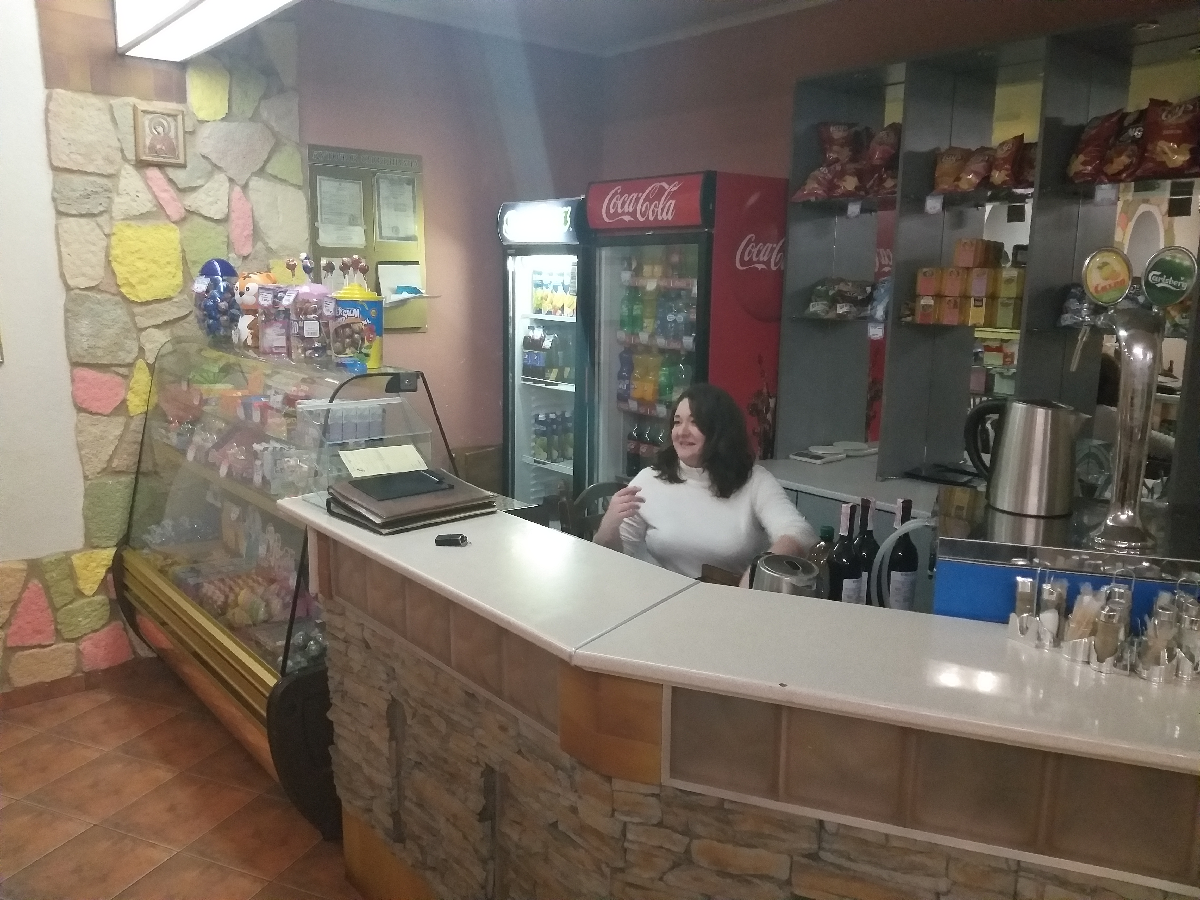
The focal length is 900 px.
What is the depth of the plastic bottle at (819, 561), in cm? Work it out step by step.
Edges: (823, 526), (816, 597)
True size ≈ 17.2 cm
Size in the image = sqrt((823 - 816)^2 + (597 - 526)^2) = 71 px
Depth = focal length * true size / size in the image = 900 * 17.2 / 71 = 218.0 cm
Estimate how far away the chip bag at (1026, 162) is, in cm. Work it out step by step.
Edges: (1031, 142), (1024, 188)
True size ≈ 15.6 cm
Size in the image = sqrt((1031 - 1024)^2 + (188 - 142)^2) = 47 px
Depth = focal length * true size / size in the image = 900 * 15.6 / 47 = 298.7 cm
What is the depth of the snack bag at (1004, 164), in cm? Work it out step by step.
Edges: (1013, 136), (1004, 187)
True size ≈ 17.4 cm
Size in the image = sqrt((1013 - 1004)^2 + (187 - 136)^2) = 52 px
Depth = focal length * true size / size in the image = 900 * 17.4 / 52 = 301.2 cm
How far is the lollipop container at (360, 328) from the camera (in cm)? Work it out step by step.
Edges: (357, 284), (355, 372)
True size ≈ 27.2 cm
Size in the image = sqrt((357 - 355)^2 + (372 - 284)^2) = 88 px
Depth = focal length * true size / size in the image = 900 * 27.2 / 88 = 278.2 cm
